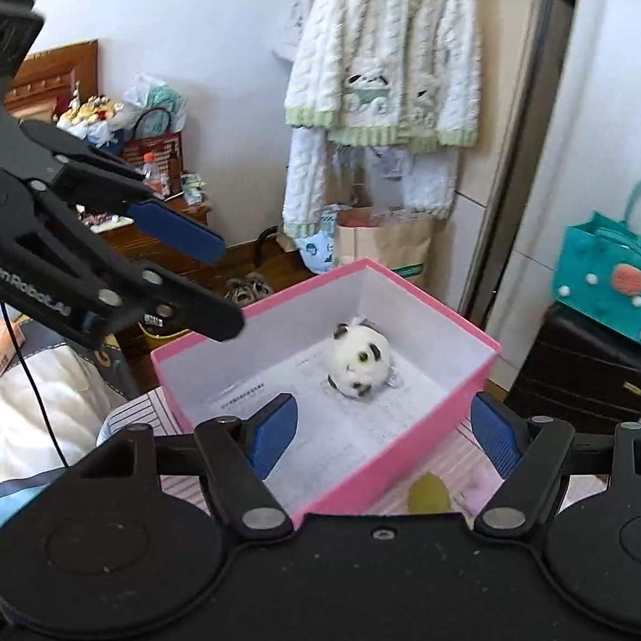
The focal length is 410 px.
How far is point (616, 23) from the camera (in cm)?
66.8
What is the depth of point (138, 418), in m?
0.388
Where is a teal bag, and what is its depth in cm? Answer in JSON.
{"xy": [624, 280], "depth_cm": 75.6}
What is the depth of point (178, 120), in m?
1.129
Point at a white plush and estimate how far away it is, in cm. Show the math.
Position in the image: (360, 356)
Endpoints: (358, 398), (360, 325)
Apparent size = √((360 - 358)² + (398 - 325)²) = 73 px
True size ≈ 8.0 cm
Distance from the camera = focal length × true size / apparent size = 410 × 8.0 / 73 = 44.9 cm
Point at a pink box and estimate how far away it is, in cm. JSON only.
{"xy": [455, 356], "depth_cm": 45.4}
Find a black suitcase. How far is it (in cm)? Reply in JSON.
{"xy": [585, 373], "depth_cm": 87.0}
